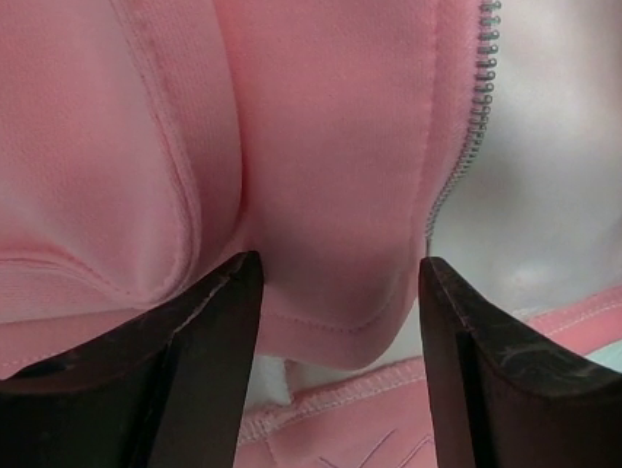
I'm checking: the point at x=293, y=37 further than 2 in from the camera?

yes

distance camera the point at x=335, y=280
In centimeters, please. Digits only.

14.3

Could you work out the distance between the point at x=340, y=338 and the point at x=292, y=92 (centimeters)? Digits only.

6.9

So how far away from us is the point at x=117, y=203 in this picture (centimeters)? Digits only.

13.2

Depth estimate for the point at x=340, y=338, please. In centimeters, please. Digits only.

15.6

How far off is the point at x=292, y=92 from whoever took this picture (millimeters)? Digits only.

120

